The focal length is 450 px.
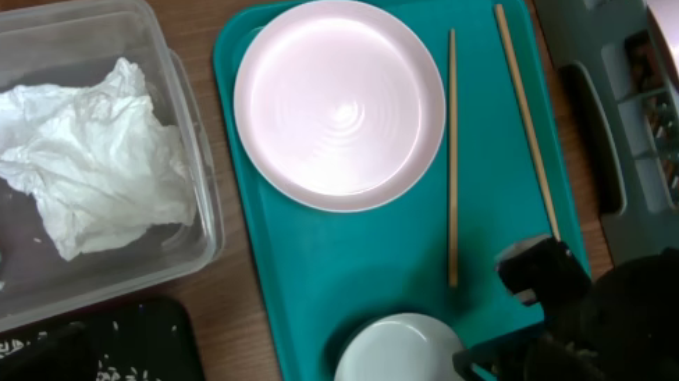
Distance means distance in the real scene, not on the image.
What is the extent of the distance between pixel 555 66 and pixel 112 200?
0.43 m

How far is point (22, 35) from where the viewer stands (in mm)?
279

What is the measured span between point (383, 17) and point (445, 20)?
2.89 inches

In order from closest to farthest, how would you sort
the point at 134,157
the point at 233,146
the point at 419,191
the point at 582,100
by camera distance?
1. the point at 134,157
2. the point at 233,146
3. the point at 419,191
4. the point at 582,100

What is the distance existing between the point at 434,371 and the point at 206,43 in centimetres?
35.2

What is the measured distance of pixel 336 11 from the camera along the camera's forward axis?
0.40 metres

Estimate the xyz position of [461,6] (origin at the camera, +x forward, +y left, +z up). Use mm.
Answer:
(445, -118, 180)

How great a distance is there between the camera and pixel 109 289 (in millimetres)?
337

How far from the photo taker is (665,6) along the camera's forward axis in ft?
1.20

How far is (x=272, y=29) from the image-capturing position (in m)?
0.38

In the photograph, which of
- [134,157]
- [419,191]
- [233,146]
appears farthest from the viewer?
[419,191]

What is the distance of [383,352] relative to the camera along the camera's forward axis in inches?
15.79

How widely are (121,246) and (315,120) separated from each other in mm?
194

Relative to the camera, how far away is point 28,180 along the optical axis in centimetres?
32.5

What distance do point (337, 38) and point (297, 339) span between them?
27.1 centimetres

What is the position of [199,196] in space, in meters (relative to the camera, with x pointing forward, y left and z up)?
(0.298, 0.094, -0.004)

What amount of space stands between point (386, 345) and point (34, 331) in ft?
0.95

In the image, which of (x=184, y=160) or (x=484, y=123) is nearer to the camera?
(x=184, y=160)

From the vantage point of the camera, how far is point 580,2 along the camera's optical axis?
0.42m

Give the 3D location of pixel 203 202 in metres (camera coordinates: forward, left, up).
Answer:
(0.311, 0.095, -0.008)

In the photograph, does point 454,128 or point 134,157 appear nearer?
point 134,157

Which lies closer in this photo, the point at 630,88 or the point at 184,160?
the point at 184,160

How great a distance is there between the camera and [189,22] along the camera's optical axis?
15.29 inches
